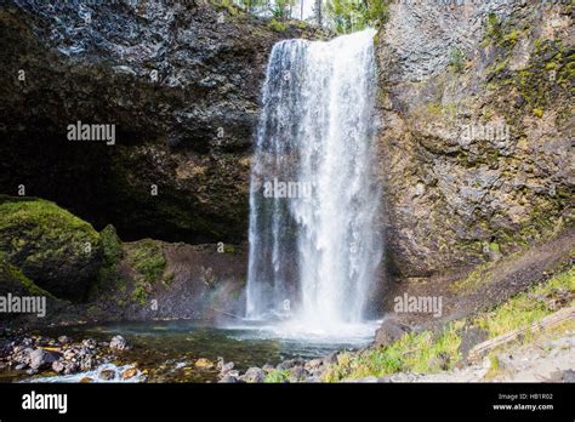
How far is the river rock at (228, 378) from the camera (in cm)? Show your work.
Endpoints: (218, 380), (239, 380)
Physical span ≈ 34.4 cm
Span in the image = 239 − 218 = 21 px
Focal length ≈ 440 px
Depth = focal length × physical span / span in the image = 440 × 34.4 / 21 = 720.8 cm
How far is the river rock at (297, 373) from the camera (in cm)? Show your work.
Endpoints: (288, 374), (308, 374)
Physical span ≈ 32.1 cm
Span in the image = 308 − 288 = 20 px
Depth = focal length × physical span / span in the image = 440 × 32.1 / 20 = 706.2 cm
